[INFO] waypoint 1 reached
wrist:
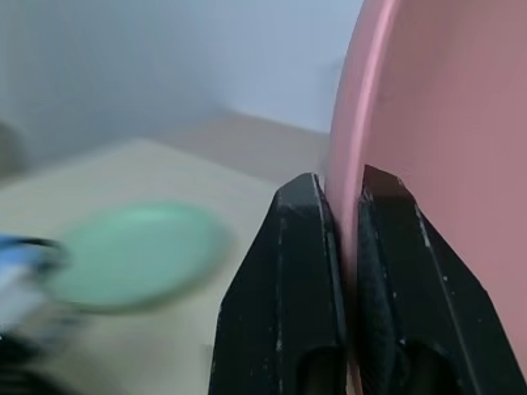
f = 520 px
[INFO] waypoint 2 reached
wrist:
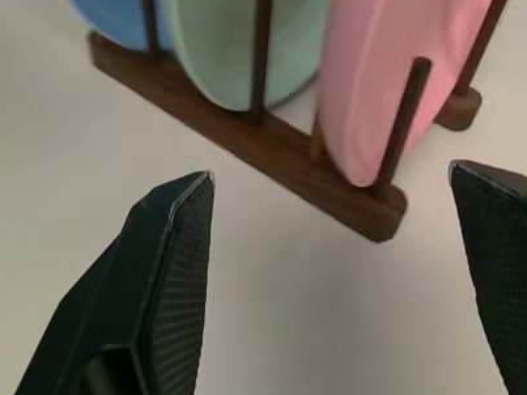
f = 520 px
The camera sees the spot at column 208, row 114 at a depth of 26.9cm.
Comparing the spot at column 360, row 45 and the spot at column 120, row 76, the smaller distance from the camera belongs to the spot at column 360, row 45.
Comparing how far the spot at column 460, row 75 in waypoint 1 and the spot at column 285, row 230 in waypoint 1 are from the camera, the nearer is the spot at column 285, row 230 in waypoint 1.
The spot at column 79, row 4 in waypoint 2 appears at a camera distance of 25.0cm.
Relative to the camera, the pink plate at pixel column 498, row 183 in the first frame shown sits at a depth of 13.4cm.
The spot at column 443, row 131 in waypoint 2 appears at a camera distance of 29.2cm.
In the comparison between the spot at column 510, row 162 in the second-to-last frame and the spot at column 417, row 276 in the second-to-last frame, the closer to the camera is the spot at column 417, row 276 in the second-to-last frame.
